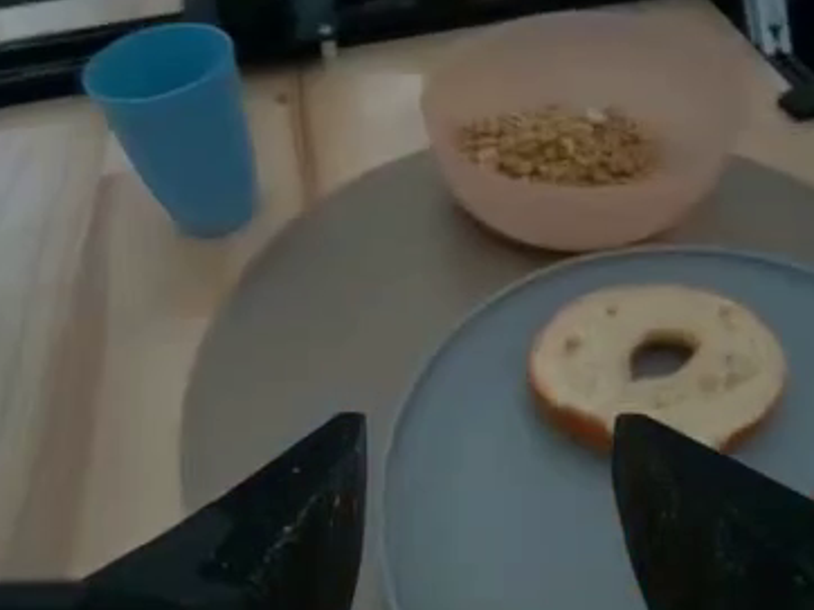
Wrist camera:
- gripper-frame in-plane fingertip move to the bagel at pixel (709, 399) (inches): 4.1 right and 3.1 down
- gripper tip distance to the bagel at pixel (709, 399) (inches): 8.8
